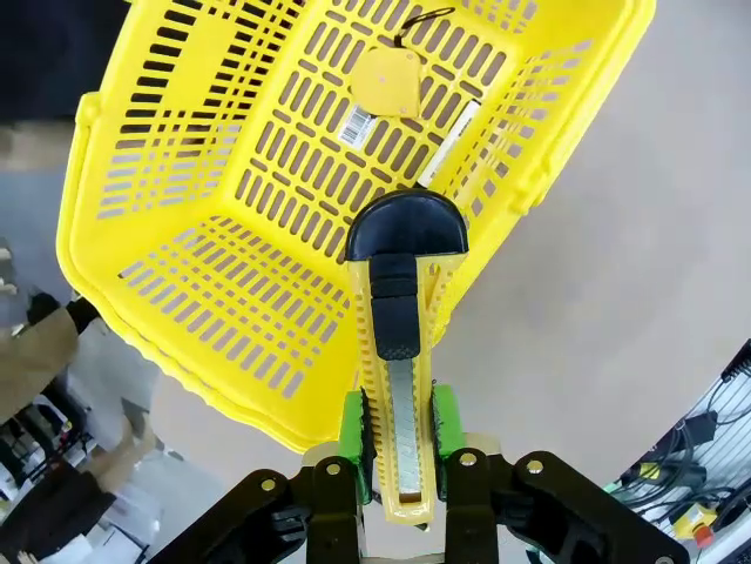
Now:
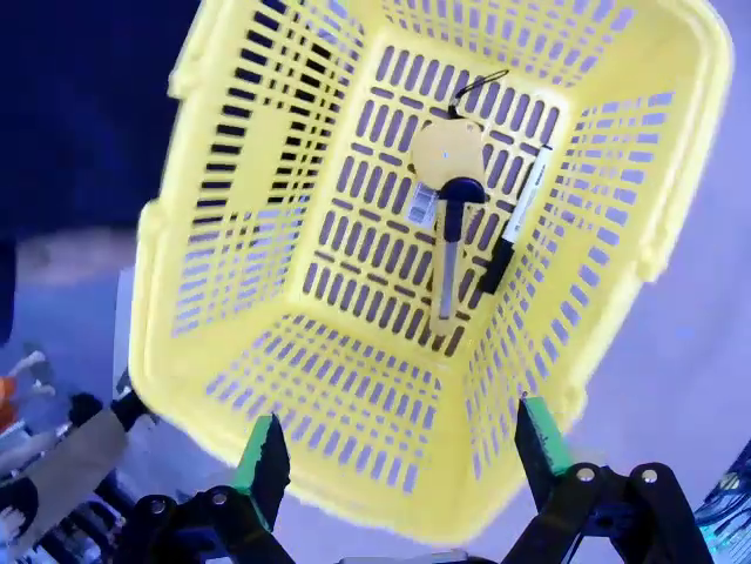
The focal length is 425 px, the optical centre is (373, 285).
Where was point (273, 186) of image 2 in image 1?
[211, 89]
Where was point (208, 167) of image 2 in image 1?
[146, 64]
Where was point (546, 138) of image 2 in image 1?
[488, 80]
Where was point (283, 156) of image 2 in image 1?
[224, 63]
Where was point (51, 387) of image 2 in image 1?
[12, 285]
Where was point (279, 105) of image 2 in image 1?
[225, 15]
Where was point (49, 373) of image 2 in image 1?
[12, 271]
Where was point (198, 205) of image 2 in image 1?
[133, 98]
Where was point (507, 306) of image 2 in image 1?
hidden
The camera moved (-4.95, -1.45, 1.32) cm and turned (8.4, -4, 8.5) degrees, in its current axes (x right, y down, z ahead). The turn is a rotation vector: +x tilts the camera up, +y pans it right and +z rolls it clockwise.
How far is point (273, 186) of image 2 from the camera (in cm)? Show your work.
In image 1: (211, 89)
Lens distortion: too large to triangulate
Depth ≈ 31.5 cm
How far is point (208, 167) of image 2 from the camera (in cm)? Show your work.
In image 1: (146, 64)
Lens distortion: too large to triangulate
Depth ≈ 23.9 cm
